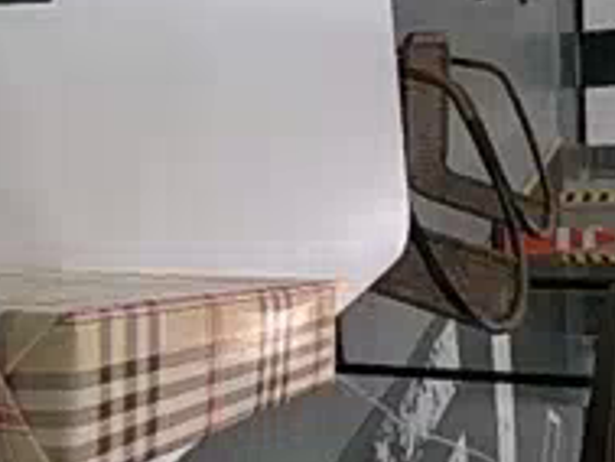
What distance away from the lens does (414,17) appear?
11.105 feet

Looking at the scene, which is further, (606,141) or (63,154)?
(606,141)

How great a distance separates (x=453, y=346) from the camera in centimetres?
372.4

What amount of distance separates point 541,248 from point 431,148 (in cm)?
293.8

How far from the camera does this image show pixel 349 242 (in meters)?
0.49

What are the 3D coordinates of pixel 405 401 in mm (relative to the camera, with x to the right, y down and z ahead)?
(431, 748, 3036)

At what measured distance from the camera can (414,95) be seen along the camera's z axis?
1798 mm

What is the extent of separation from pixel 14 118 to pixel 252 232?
153 mm

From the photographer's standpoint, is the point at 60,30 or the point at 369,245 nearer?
the point at 60,30

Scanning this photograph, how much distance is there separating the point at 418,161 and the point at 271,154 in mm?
1500

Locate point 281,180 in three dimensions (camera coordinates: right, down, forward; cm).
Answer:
(-1.3, -2.9, 41.3)

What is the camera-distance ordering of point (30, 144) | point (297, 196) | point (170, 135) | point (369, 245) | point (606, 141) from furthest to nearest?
point (606, 141)
point (369, 245)
point (297, 196)
point (170, 135)
point (30, 144)

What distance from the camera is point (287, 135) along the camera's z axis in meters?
0.42

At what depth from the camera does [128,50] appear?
30.5 cm

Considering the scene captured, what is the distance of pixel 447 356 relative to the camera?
3.60m

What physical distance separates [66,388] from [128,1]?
0.22m

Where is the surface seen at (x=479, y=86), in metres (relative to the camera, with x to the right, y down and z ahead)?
(1.192, -0.996, 4.795)

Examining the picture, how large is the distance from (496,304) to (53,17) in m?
1.28

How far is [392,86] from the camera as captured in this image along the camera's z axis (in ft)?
1.83

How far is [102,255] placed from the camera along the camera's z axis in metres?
0.28

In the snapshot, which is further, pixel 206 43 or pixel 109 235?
pixel 206 43

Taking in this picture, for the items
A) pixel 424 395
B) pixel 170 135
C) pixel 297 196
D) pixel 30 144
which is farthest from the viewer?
pixel 424 395
